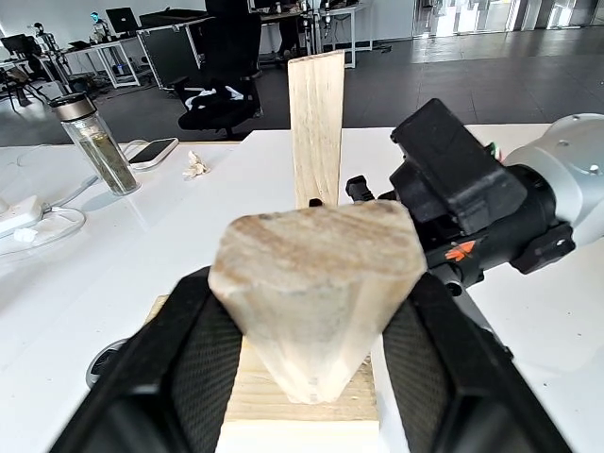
Q1. How far into the scene is the point at 566,161, counting from the camera, in mm? Reply in plain English.
A1. The point at 566,161 has a depth from the camera of 149 millimeters.

Q2. How far into the scene is the point at 341,273, counting from the camera, in mm? Reply in plain English.
A2. The point at 341,273 has a depth from the camera of 64 millimeters.

Q3. How far into the scene is the point at 369,324, counting from the camera, in mm? Reply in plain English.
A3. The point at 369,324 has a depth from the camera of 77 millimeters.

Q4. How far into the scene is the point at 3,206, counting from the camera, in mm? Reply in plain English.
A4. The point at 3,206 has a depth from the camera of 547 millimeters.

Q5. How far into the scene is the point at 204,185, counting from the camera, in mm? Reply in plain English.
A5. The point at 204,185 has a depth from the camera of 565 millimeters.

Q6. How far into the scene is the point at 129,310, counting from the camera, in mm? Reply in plain English.
A6. The point at 129,310 has a depth from the camera of 355 millimeters.

Q7. What depth would a depth sensor at the camera report for the point at 97,237, in mm? Reply in plain English.
A7. Seen from the camera, the point at 97,237 lies at a depth of 485 millimeters.

